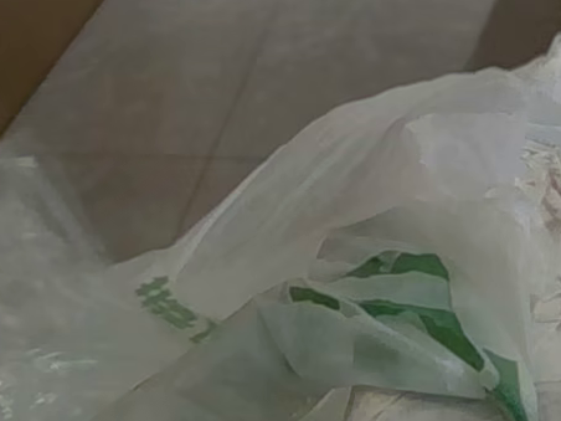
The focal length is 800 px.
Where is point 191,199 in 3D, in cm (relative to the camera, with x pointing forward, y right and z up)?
(128.7, -13.1, 1.7)

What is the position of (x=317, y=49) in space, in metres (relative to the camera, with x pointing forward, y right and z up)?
(1.561, 0.075, 0.311)

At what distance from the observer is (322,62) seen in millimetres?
1522

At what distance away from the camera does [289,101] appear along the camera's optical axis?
1448 mm

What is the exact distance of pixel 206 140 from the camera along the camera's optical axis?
1.399 meters

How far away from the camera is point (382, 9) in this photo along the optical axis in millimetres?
1638

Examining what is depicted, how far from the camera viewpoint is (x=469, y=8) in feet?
5.207

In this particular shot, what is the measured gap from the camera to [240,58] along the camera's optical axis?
62.22 inches

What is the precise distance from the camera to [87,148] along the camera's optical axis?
4.729 ft

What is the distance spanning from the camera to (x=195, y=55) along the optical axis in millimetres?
1613

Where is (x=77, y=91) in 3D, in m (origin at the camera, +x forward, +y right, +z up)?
(1.584, -0.368, 0.223)

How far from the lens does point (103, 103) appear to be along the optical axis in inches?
60.37
